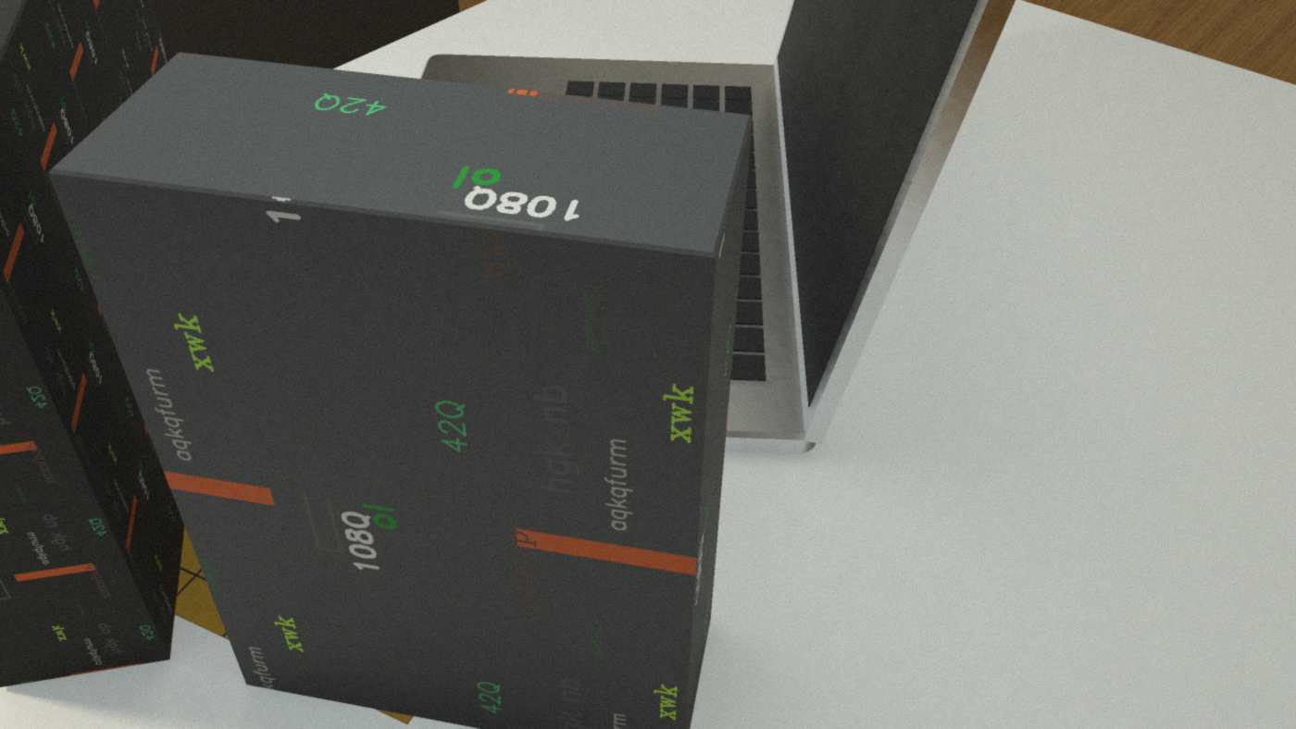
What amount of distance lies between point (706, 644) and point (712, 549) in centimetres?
6.0

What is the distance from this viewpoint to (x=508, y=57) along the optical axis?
2.374 feet

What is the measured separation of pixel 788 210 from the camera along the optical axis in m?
0.595

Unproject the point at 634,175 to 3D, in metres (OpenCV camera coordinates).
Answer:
(-0.003, -0.043, 0.263)

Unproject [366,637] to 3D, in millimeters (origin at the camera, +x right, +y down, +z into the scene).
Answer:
(-89, 86, 364)

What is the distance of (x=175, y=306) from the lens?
0.282 meters

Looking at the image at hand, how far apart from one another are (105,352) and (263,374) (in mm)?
118

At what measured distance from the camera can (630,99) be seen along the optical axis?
26.94 inches

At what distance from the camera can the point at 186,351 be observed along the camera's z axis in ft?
0.958

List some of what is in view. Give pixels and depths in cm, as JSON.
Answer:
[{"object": "box", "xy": [430, 376], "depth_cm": 28.1}]

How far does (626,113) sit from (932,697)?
23.7cm

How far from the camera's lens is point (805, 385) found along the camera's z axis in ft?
1.611

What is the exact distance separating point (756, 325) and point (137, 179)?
319 millimetres

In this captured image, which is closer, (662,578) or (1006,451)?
(662,578)

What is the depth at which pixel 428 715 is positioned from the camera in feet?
1.275

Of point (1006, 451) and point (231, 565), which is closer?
point (231, 565)

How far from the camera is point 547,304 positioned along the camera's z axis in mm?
258

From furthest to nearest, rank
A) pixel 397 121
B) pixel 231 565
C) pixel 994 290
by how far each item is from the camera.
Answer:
pixel 994 290 → pixel 231 565 → pixel 397 121
